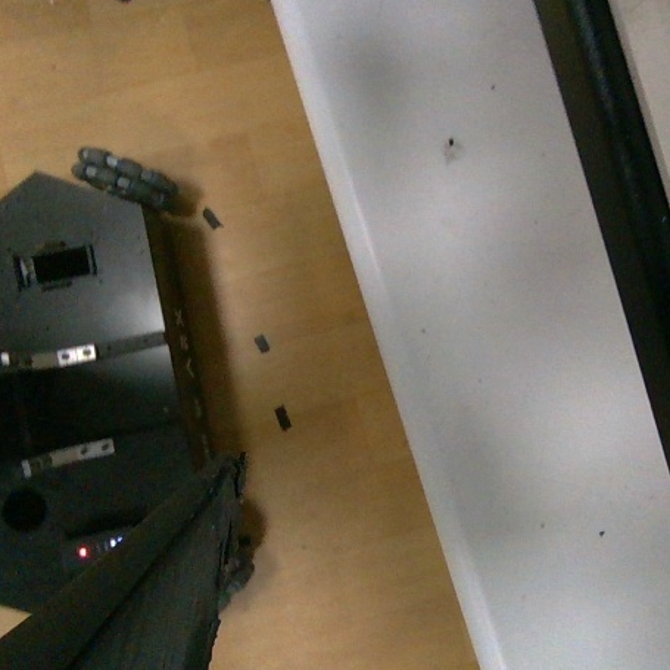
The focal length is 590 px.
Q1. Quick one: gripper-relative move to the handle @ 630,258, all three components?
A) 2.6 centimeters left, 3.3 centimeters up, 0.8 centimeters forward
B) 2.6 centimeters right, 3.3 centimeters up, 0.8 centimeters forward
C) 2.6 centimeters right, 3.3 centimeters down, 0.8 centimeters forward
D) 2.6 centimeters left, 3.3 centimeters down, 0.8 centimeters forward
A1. B

